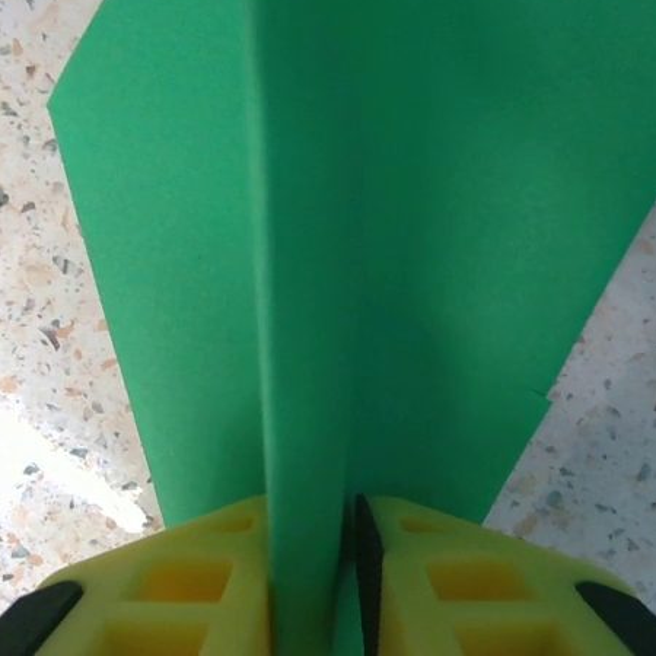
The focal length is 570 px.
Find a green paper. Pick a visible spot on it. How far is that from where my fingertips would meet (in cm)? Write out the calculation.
Where the fingertips would meet: pixel (325, 524), depth ≈ 9.3 cm
Green paper: pixel (365, 181), depth ≈ 9.1 cm
Forward = object depth - fingertip depth = 9.1 - 9.3 = -0.2 cm
Right of the fingertips ≈ 0.6 cm
Down from the fingertips ≈ -5.5 cm
Total distance = √(forward² + right² + down²) = √((-0.2)² + 0.6² + (-5.5)²) = 5.5 cm
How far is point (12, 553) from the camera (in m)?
0.095
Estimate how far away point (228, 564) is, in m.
0.068
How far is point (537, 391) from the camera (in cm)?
9.5
